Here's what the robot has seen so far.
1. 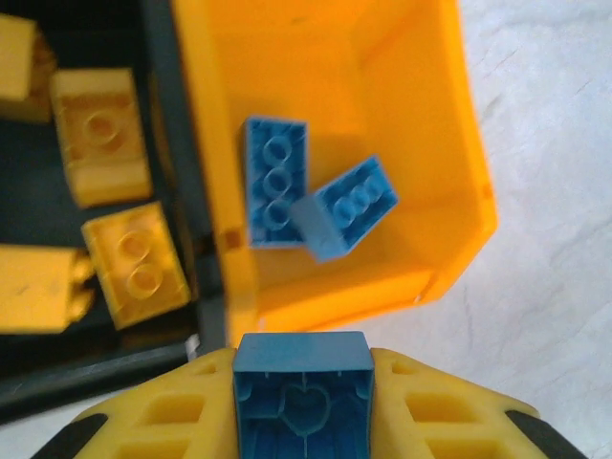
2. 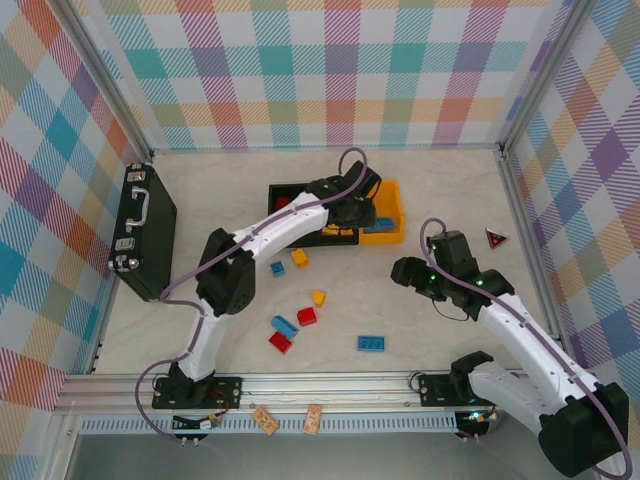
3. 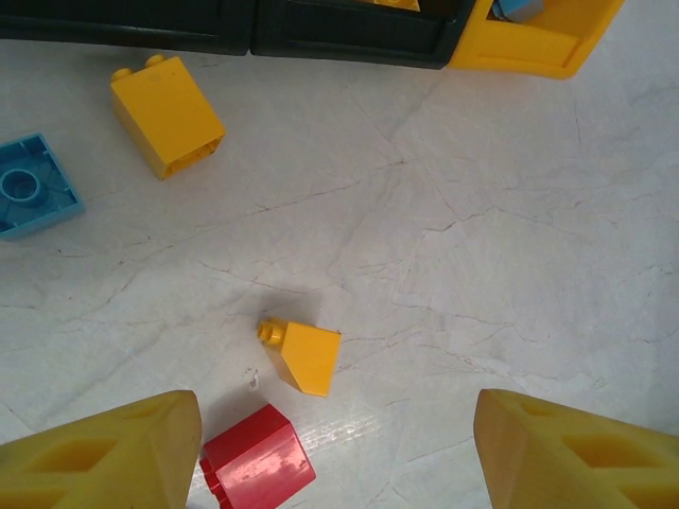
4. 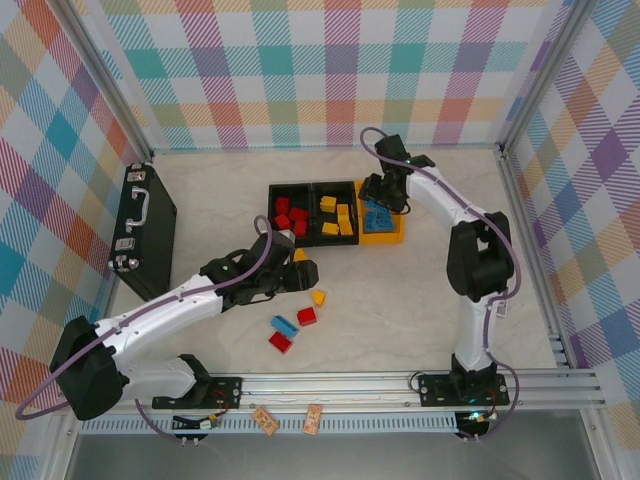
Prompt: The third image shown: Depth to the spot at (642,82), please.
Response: 0.394 metres

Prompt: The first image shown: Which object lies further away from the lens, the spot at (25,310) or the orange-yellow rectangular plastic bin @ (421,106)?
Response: The orange-yellow rectangular plastic bin @ (421,106)

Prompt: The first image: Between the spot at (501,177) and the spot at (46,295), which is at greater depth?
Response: The spot at (501,177)

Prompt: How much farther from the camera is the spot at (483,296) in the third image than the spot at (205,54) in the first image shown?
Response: 0.164 metres

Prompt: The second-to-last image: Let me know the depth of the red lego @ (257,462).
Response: 0.184 metres

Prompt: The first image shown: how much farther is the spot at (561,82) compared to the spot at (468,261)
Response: 0.109 metres

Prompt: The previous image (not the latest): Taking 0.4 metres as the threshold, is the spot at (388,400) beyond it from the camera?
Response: No

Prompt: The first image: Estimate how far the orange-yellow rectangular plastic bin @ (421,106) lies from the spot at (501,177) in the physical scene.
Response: 0.122 metres

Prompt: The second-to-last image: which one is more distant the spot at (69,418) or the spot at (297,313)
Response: The spot at (297,313)

